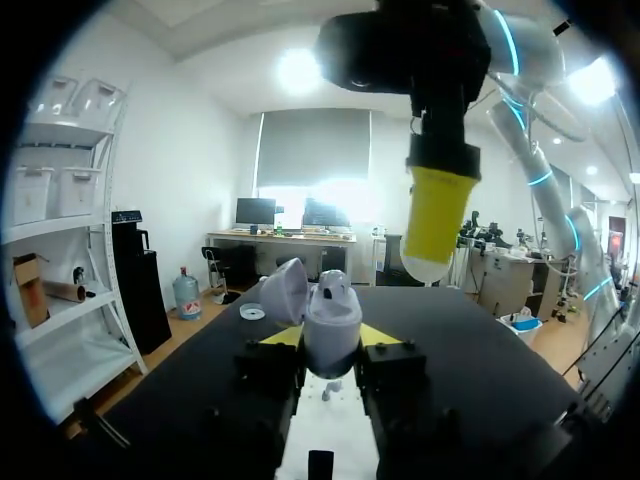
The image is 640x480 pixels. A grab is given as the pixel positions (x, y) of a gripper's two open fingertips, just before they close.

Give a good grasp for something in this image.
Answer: [[315, 404], [350, 391]]

